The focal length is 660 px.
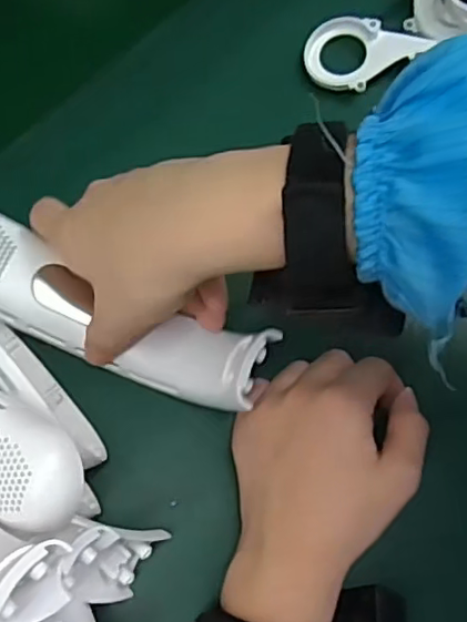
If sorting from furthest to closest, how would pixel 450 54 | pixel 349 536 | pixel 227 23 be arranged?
pixel 227 23, pixel 349 536, pixel 450 54

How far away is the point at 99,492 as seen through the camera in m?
0.34

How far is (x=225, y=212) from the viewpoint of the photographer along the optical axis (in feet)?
0.84

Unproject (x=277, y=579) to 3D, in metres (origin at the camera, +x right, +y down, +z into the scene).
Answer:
(0.020, 0.120, 0.284)

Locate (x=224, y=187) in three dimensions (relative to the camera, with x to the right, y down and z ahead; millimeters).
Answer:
(-4, -46, 260)

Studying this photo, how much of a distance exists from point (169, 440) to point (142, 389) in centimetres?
3.1

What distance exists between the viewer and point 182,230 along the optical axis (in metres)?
0.26

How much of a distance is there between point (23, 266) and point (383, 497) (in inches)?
8.58

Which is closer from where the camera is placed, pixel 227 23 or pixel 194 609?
pixel 194 609

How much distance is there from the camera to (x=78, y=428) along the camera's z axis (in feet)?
1.15

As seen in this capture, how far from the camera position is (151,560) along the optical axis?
1.087ft

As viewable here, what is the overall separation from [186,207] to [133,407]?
0.428ft

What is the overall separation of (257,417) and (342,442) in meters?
0.04

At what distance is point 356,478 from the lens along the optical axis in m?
0.30

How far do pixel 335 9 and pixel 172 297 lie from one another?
0.26 m

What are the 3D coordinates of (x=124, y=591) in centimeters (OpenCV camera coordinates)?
(-5.6, 14.5, 32.3)

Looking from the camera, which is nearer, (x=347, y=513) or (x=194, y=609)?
(x=347, y=513)

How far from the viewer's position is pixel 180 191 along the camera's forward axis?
27.1 cm

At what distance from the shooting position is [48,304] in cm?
35.2

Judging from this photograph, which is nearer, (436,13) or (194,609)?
(194,609)

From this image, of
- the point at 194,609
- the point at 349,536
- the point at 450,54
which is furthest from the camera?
the point at 194,609

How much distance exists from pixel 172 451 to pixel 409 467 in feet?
0.40

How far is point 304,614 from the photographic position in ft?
0.91
